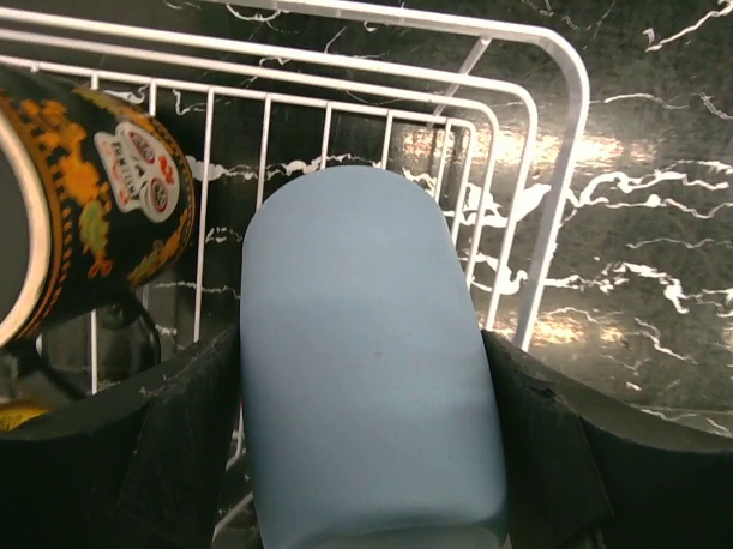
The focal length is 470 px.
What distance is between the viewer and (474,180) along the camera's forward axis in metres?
0.26

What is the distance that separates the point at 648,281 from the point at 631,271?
12 mm

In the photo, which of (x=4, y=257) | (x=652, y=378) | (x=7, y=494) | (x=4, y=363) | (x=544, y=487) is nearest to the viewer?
(x=7, y=494)

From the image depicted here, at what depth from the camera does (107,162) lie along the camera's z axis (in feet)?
0.55

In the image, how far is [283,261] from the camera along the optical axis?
4.87 inches

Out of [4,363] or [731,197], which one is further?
[731,197]

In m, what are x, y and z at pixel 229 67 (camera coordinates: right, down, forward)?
(-0.072, -0.108, 0.245)

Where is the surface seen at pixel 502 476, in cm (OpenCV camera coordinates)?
(3.0, 4.5, 10.2)

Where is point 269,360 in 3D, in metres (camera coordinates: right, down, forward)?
(-0.023, 0.020, 0.110)

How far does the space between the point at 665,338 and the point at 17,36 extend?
15.82 inches

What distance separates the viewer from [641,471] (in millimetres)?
61

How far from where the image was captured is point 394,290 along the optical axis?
0.11 m

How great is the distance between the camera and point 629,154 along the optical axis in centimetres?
25.4

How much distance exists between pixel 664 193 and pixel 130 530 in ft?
0.95

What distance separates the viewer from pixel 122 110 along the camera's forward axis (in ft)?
0.66

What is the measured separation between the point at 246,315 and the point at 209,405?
0.086 feet

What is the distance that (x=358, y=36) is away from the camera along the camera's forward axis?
24.3 centimetres

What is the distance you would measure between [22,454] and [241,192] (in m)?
0.23

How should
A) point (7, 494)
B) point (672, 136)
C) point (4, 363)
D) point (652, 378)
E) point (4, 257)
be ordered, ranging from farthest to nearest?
1. point (652, 378)
2. point (672, 136)
3. point (4, 363)
4. point (4, 257)
5. point (7, 494)

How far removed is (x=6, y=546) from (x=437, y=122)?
24.2 centimetres

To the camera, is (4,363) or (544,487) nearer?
(544,487)

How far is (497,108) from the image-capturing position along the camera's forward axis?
0.819 feet

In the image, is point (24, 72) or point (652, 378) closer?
point (24, 72)
